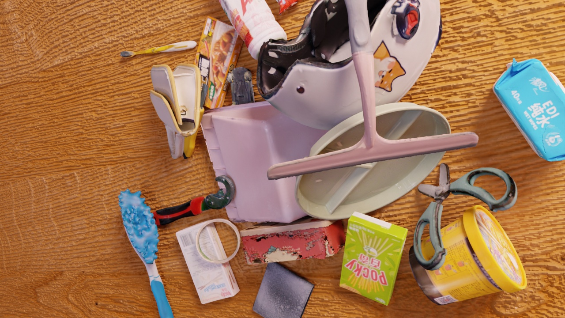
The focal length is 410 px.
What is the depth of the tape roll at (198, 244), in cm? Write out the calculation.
Opposite edges: (218, 218), (218, 263)
True size across the view ≈ 8.8 cm
Apparent size = 263 - 218 = 45 px
Depth = focal length · true size / apparent size = 410 · 8.8 / 45 = 80.2 cm
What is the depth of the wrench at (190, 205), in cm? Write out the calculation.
Opposite edges: (156, 224), (233, 182)
True size across the view ≈ 17.2 cm
Apparent size = √((233 - 156)² + (224 - 182)²) = 88 px
Depth = focal length · true size / apparent size = 410 · 17.2 / 88 = 80.1 cm
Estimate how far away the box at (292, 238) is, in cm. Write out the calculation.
Opposite edges: (242, 243), (345, 235)
True size across the view ≈ 17.6 cm
Apparent size = √((345 - 242)² + (243 - 235)²) = 103 px
Depth = focal length · true size / apparent size = 410 · 17.6 / 103 = 70.1 cm
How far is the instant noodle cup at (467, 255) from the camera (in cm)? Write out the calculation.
Opposite edges: (420, 288), (509, 238)
True size across the view ≈ 14.3 cm
Apparent size = √((509 - 420)² + (288 - 238)²) = 102 px
Depth = focal length · true size / apparent size = 410 · 14.3 / 102 = 57.5 cm
